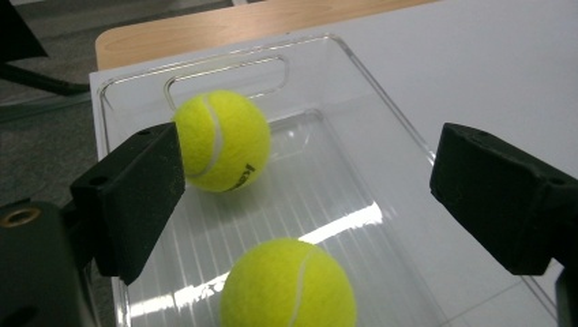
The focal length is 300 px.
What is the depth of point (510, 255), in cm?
6.8
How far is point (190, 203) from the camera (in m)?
0.203
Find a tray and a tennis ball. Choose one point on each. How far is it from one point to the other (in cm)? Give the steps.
Tray: at (342, 130), depth ~ 25.1 cm
Tennis ball: at (288, 288), depth ~ 13.1 cm
Difference across the image ~ 9.6 cm
Depth difference = 25.1 - 13.1 = 12.0 cm
Distance = sqrt(difference across the image**2 + depth difference**2) = sqrt(9.6**2 + 12.0**2) = 15.4 cm
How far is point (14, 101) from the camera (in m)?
1.085
